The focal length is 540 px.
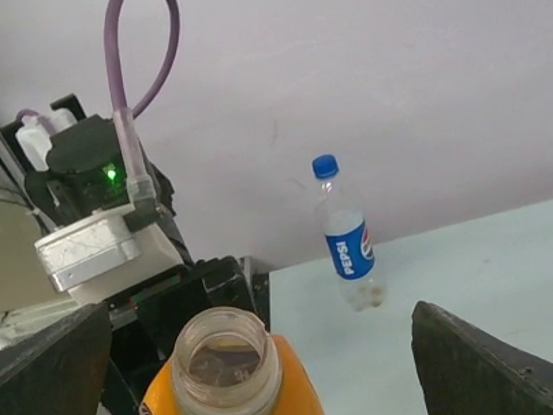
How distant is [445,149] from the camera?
863 millimetres

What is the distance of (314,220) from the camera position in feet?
3.04

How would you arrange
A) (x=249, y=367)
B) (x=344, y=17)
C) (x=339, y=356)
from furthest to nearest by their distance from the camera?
(x=344, y=17) > (x=339, y=356) > (x=249, y=367)

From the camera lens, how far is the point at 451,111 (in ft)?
2.73

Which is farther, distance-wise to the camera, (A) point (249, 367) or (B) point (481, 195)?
(B) point (481, 195)

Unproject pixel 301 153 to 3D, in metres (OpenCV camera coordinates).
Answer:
(0.039, -0.084, 0.861)

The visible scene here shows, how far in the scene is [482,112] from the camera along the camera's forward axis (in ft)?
2.73

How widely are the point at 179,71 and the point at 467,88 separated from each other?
425 mm

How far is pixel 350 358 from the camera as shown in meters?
0.70

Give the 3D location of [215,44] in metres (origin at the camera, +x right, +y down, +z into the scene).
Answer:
(-0.087, -0.228, 0.771)

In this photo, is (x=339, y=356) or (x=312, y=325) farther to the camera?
(x=312, y=325)

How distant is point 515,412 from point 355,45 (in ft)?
2.44

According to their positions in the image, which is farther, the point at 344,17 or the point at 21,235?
the point at 21,235

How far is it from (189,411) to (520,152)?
2.759 ft

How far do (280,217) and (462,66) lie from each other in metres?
0.37

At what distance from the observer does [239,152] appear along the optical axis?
858 millimetres

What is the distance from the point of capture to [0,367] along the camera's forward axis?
9.3 centimetres

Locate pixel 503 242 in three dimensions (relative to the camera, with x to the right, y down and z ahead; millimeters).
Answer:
(337, 53, 799)

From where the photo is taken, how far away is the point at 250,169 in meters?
0.87

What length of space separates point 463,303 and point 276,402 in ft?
2.02

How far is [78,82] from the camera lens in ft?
2.58

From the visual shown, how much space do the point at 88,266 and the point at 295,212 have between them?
0.68m

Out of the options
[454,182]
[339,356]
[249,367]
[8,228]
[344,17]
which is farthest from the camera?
[8,228]
